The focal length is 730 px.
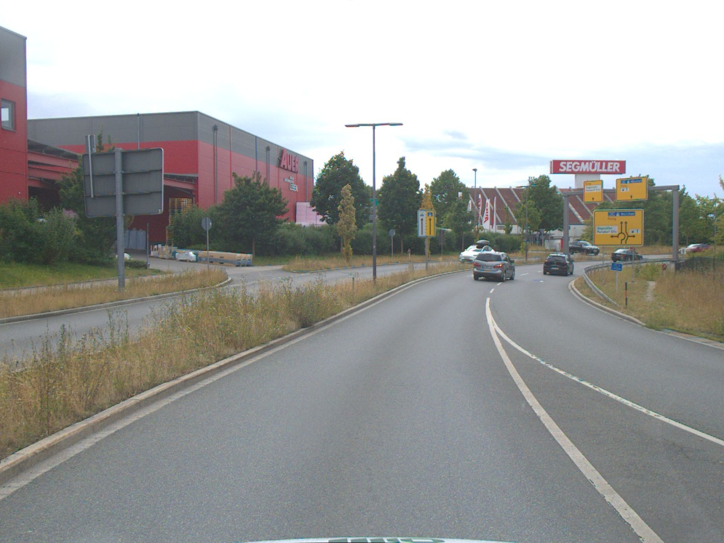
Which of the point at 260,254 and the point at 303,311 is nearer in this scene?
the point at 303,311

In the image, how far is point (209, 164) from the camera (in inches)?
2500

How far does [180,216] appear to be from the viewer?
193 feet

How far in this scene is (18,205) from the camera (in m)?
36.2

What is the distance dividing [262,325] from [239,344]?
4.98ft

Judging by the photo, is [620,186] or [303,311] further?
[620,186]

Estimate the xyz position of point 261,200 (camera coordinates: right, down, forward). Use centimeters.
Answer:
(-745, -499, 5380)

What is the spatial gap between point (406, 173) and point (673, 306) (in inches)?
2082

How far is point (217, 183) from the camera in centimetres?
6484

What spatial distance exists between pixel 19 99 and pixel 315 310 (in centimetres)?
3037

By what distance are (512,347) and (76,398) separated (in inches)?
367

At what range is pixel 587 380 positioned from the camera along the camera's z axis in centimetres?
1070

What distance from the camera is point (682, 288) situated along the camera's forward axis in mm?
32205

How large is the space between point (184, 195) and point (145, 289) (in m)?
38.4

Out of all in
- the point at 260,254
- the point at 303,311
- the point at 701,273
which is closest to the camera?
the point at 303,311

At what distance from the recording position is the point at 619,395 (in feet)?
31.8

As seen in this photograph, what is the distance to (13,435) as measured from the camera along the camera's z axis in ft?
20.4

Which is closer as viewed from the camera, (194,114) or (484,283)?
(484,283)

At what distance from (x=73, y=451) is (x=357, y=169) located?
6283cm

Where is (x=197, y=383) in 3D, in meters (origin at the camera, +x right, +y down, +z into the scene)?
(-2.10, 1.36, 9.28)

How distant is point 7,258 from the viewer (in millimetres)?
31366

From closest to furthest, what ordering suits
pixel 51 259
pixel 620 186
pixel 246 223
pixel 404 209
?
pixel 51 259
pixel 246 223
pixel 620 186
pixel 404 209

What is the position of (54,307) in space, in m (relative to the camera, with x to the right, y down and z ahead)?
(-8.04, 0.88, 18.96)
